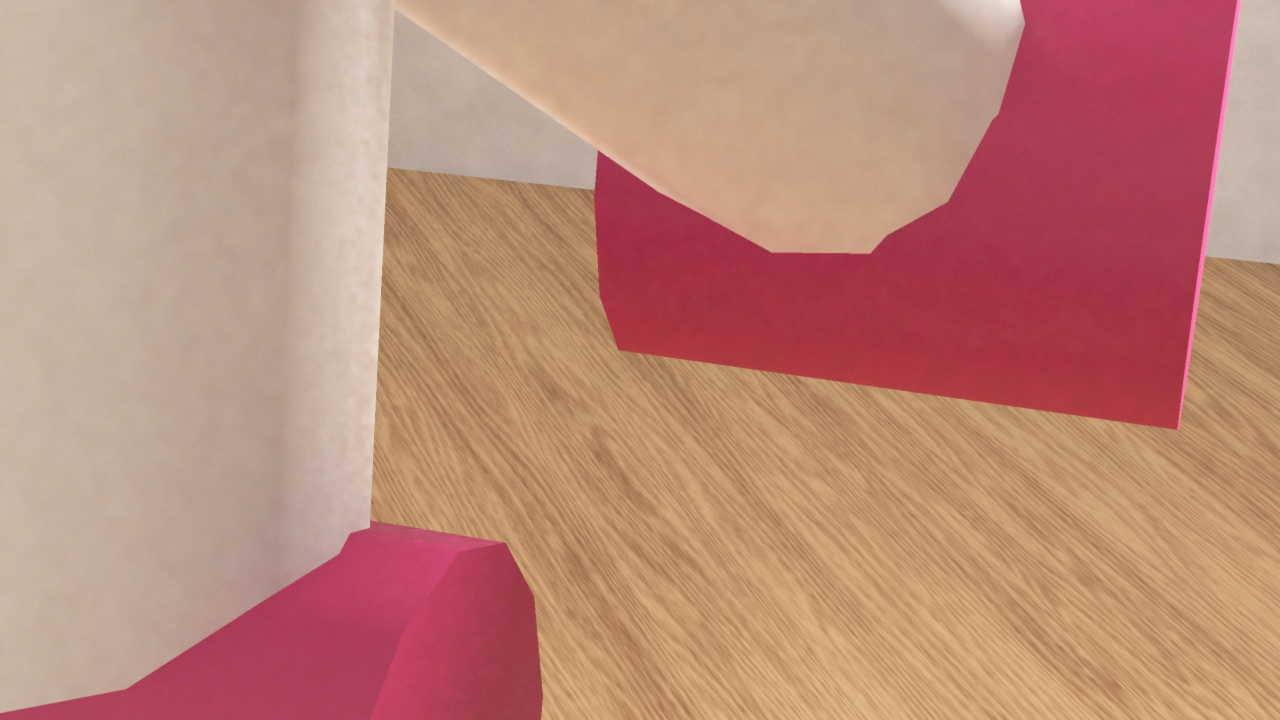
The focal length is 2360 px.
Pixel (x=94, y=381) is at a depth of 293 mm.
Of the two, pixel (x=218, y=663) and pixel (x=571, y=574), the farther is pixel (x=571, y=574).
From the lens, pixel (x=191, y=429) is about 299 mm away.
